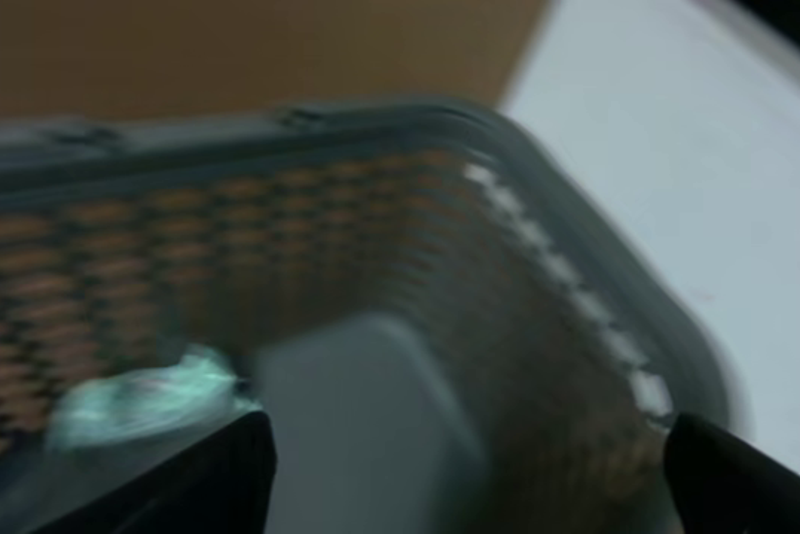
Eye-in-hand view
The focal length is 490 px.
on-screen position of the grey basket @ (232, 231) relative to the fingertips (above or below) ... Above
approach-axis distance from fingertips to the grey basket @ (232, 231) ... 9 inches
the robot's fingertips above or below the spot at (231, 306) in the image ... Below
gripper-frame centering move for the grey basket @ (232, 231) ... Left by 6 inches / down by 2 inches
